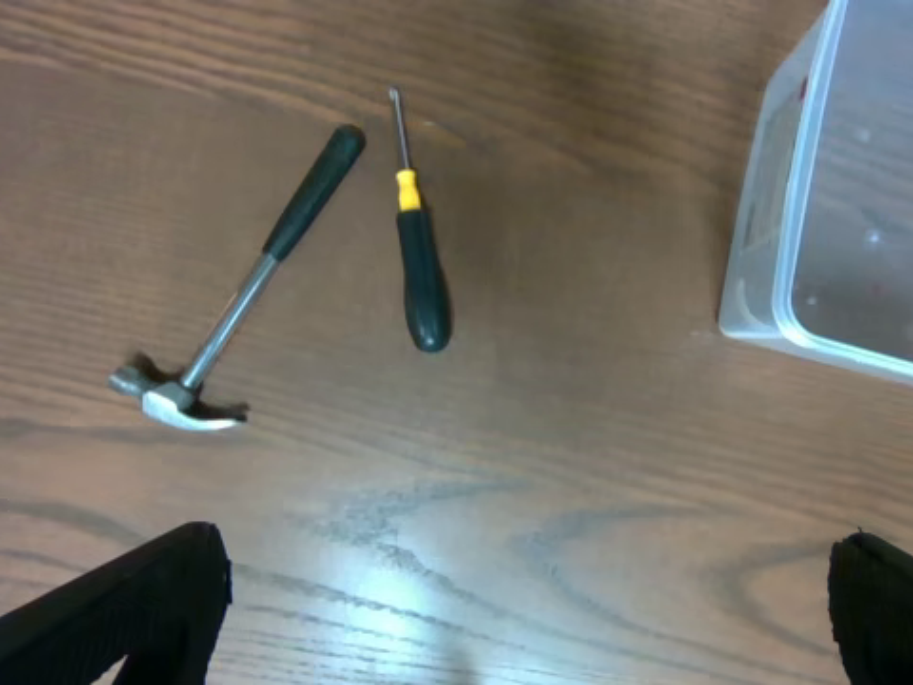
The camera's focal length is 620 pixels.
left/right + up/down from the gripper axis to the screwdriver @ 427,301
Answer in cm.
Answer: left 5.5 / down 5.3
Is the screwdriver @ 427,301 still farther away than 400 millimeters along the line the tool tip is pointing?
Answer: No
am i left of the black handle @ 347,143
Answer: No
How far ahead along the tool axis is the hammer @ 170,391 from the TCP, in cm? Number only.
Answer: 20.0
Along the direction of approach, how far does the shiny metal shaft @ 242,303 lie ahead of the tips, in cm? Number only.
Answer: 23.6
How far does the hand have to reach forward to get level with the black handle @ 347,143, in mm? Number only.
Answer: 280
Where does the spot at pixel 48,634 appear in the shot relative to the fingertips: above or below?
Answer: Below
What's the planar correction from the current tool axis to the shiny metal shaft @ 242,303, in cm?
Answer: left 15.5 / down 5.4
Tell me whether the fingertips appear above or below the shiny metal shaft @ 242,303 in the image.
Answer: Below
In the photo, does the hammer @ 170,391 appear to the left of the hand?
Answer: Yes
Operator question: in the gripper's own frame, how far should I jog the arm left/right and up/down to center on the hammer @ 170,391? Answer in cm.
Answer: left 18.5 / down 8.8
